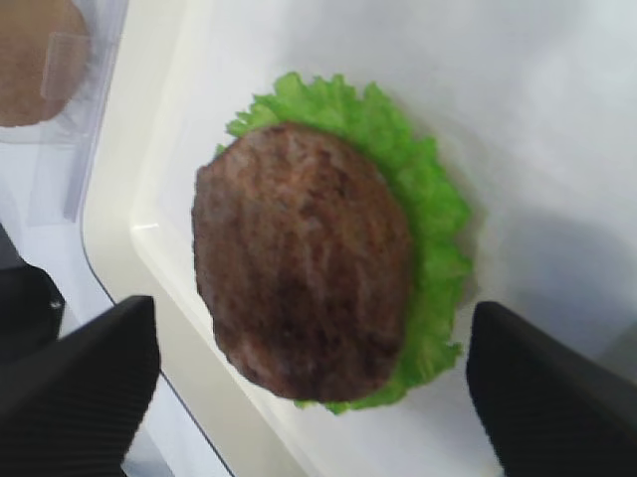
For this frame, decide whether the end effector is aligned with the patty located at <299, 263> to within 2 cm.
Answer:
yes
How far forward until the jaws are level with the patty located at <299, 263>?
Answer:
21 mm
